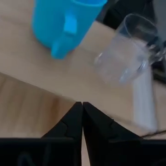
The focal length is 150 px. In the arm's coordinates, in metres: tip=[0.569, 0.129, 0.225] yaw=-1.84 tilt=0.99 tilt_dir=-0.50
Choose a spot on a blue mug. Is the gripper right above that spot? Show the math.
Blue mug: pixel (62, 20)
Going straight down, the gripper lands at: (56, 138)
Gap right in the picture ≈ -0.019 m (as if seen from straight overhead; perspective puts the point's pixel right of the landing spot)
Gap up in the picture ≈ 0.110 m
Picture right, in the arm's axes = (cos(yaw), sin(yaw)) = (cos(-1.84), sin(-1.84)) = (-0.266, -0.964)
Picture up, in the arm's axes = (-sin(yaw), cos(yaw)) = (0.964, -0.266)
Move = gap right * picture right + gap up * picture up = -0.019 * (-0.266, -0.964) + 0.110 * (0.964, -0.266) = (0.111, -0.011) m
Goal = tip + move = (0.569, 0.129) + (0.111, -0.011) = (0.680, 0.118) m
Distance to move = sqrt(0.111^2 + (-0.011)^2) = 0.112 m
Lined up (within 0.02 m)? 0.112 >= 0.02, so no
